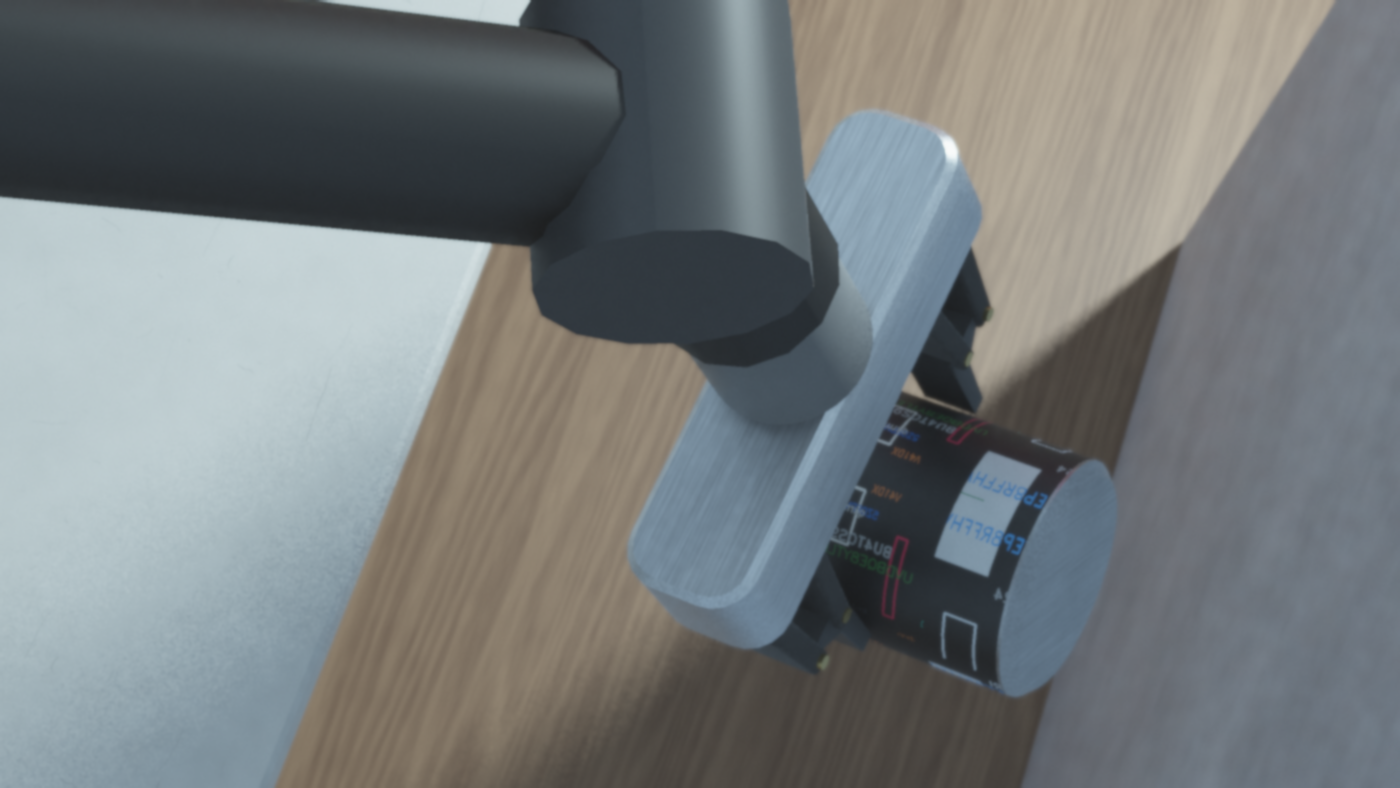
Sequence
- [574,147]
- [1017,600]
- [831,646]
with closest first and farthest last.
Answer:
[574,147] → [1017,600] → [831,646]

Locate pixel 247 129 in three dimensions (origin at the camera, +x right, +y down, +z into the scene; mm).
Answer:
(-95, -56, 664)

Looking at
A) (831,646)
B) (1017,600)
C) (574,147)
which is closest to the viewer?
(574,147)

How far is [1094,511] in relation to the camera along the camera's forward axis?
0.93 meters

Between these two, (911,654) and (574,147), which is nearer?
(574,147)

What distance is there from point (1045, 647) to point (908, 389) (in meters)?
0.90

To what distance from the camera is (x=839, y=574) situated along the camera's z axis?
0.92 meters

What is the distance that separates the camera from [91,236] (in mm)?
1083

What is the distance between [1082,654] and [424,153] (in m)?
1.06

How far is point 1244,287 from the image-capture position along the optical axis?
1.58 m

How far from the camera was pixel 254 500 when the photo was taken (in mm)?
1054

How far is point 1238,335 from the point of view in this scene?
154.5cm

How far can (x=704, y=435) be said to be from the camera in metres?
0.83

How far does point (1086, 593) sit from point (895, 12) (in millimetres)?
1019

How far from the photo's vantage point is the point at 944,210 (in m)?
0.84

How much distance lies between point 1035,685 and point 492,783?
2.669ft

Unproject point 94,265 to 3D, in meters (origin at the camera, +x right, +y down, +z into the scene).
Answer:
(-0.208, -0.044, 1.079)

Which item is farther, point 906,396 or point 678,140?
point 906,396

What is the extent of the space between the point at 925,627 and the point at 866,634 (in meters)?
0.02

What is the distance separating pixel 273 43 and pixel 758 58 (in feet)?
0.37

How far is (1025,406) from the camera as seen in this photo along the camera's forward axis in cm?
183.1

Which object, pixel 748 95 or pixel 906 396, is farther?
pixel 906 396

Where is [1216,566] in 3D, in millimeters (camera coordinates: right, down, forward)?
(226, 75, 1377)
